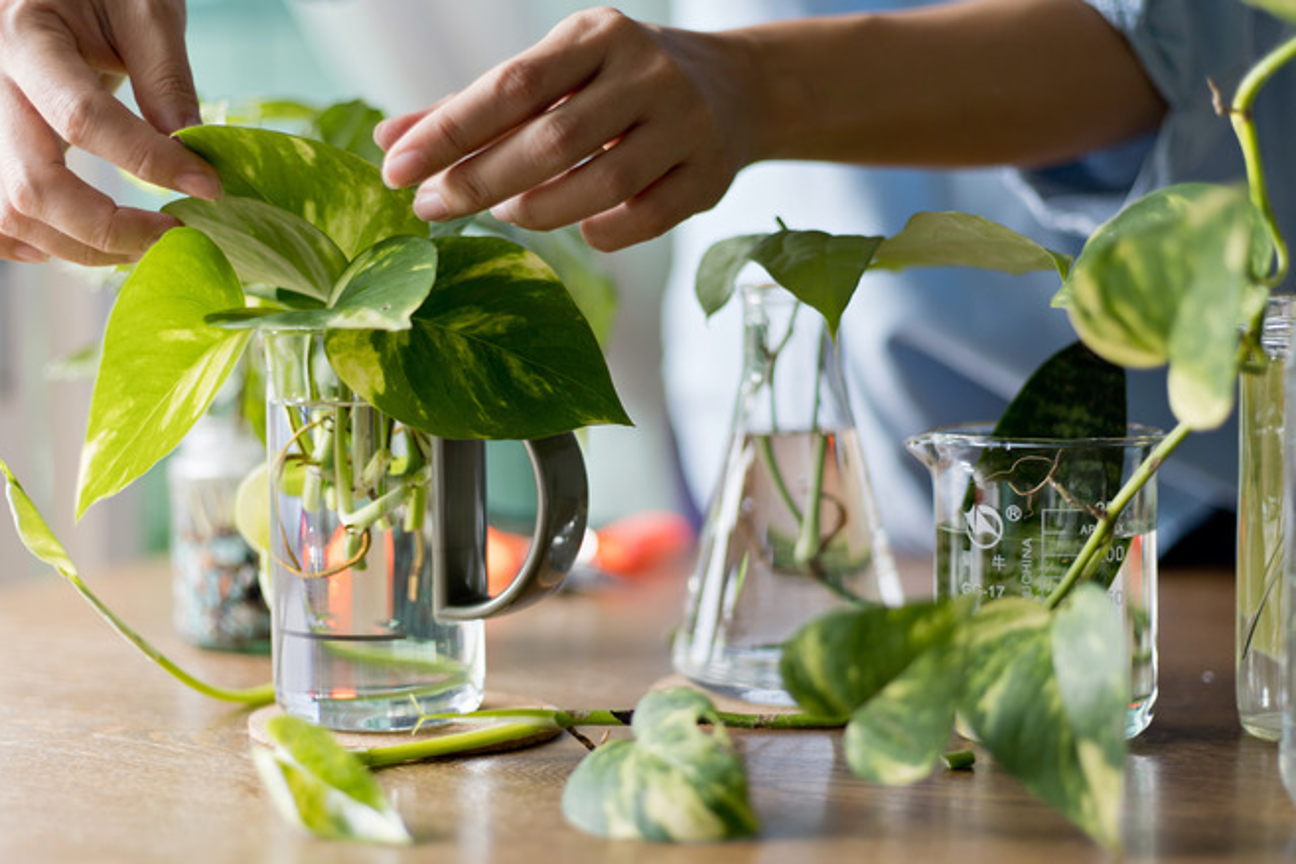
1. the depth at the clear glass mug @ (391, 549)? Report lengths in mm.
Roughly 668 mm from the viewpoint.
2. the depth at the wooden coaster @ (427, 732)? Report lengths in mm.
Roughly 682 mm from the viewpoint.
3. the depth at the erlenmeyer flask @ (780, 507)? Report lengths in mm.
Roughly 757 mm from the viewpoint.
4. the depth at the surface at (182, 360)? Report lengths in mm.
Roughly 637 mm from the viewpoint.
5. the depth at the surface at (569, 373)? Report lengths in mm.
Roughly 642 mm from the viewpoint.
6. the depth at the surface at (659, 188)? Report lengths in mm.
Roughly 741 mm from the viewpoint.
